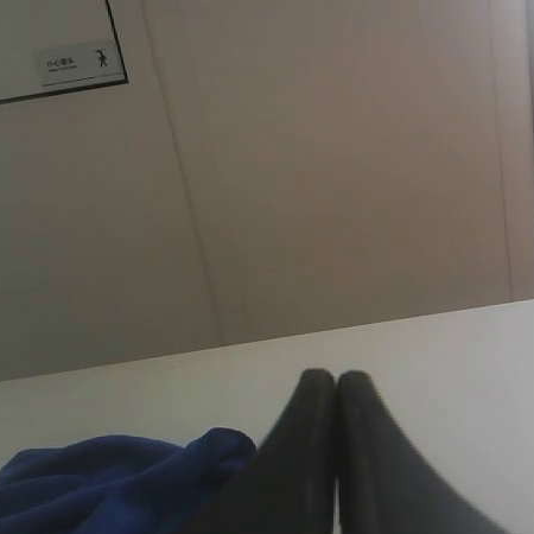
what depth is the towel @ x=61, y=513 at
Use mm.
431
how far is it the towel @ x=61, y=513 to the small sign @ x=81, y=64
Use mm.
720
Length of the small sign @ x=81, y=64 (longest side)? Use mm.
130
